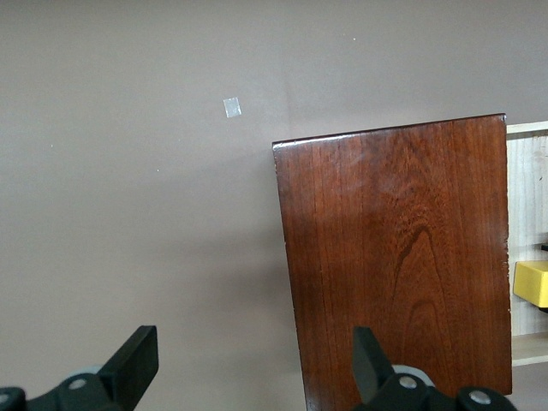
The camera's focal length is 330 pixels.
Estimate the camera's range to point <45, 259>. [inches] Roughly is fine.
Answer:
Looks like 23 inches.
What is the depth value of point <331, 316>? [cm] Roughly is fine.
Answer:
Estimated at 39 centimetres.
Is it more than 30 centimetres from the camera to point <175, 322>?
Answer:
yes
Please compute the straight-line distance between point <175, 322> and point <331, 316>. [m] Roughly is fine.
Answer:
My estimate is 0.34 metres.
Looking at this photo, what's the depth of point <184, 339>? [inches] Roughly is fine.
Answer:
Depth: 24 inches.
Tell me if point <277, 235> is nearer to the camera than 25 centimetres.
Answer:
no
